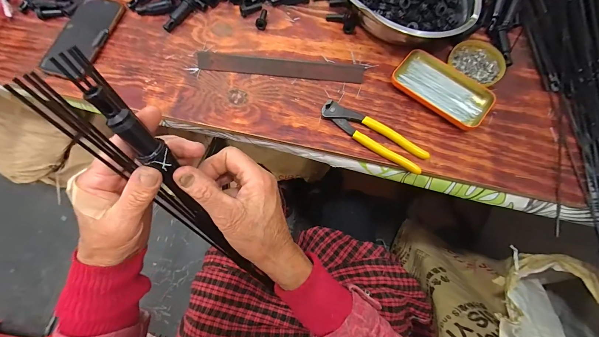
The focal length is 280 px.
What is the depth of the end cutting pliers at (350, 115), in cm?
40.6
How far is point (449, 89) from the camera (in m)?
0.415
